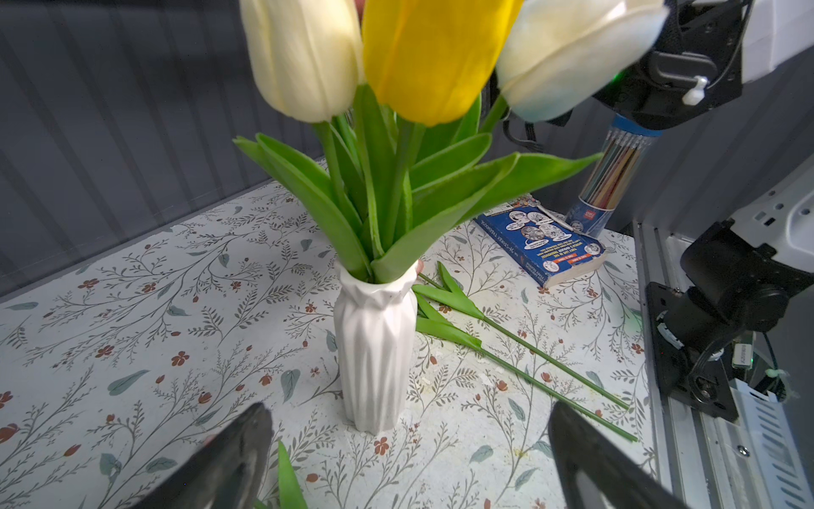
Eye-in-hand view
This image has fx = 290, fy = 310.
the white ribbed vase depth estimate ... 18.6 centimeters
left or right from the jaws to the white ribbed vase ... left
